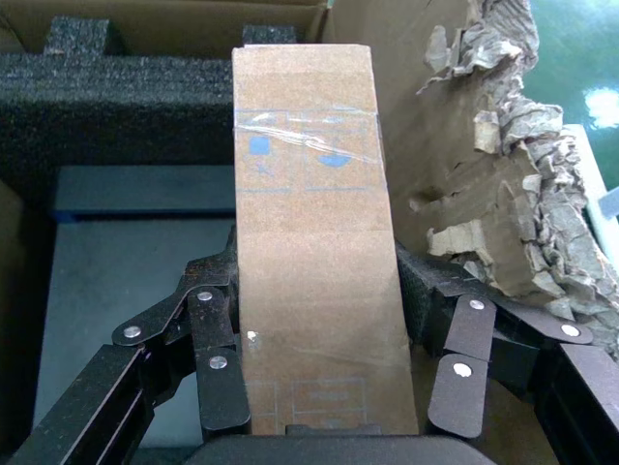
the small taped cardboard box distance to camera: 13.2 cm
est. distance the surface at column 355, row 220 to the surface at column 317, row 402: 5.7 cm
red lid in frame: no
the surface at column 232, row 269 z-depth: 12.7 cm
